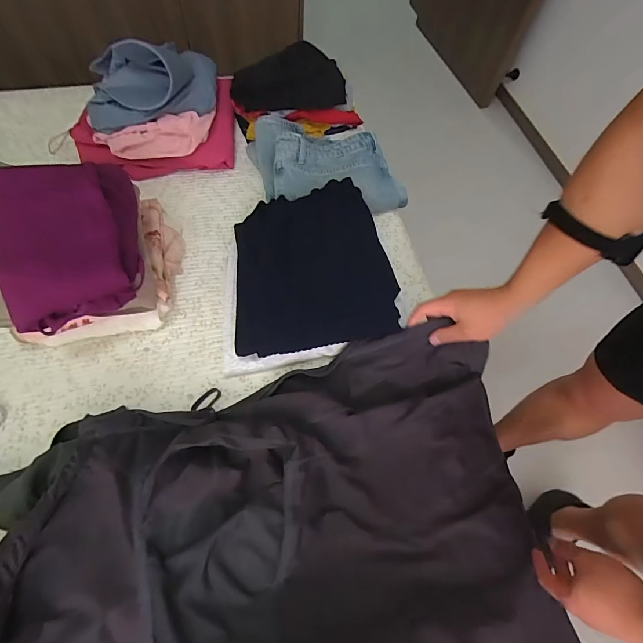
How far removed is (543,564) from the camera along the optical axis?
484mm

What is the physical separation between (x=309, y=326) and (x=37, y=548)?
0.408 meters

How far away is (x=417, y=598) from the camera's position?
490 mm

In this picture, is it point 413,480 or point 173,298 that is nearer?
point 413,480

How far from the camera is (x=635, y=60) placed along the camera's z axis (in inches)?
19.90

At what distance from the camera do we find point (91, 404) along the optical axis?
57.6 centimetres

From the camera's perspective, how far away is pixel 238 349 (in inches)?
21.88

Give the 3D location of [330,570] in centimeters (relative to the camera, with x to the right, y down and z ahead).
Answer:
(1.1, 32.3, 49.2)

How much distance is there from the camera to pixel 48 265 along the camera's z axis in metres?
0.482

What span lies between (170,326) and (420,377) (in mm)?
433

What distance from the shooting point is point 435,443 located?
56.3 centimetres

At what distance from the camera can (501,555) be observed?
520 mm

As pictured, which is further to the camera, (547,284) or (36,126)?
(36,126)

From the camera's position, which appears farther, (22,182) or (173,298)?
(173,298)

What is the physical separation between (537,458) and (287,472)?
1110 mm

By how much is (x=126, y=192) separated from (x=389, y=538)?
2.098 feet

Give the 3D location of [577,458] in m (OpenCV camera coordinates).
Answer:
(0.824, 0.438, 1.200)

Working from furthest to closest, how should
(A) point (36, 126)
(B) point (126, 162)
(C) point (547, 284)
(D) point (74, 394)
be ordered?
(A) point (36, 126) → (B) point (126, 162) → (D) point (74, 394) → (C) point (547, 284)

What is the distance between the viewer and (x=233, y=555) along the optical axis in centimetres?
45.4

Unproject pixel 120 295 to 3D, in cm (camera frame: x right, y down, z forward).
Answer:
(-28.0, -3.6, 50.8)

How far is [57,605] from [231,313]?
0.390 metres

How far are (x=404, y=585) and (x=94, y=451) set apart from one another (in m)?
0.433

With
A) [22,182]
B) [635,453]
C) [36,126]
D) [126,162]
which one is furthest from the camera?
[635,453]
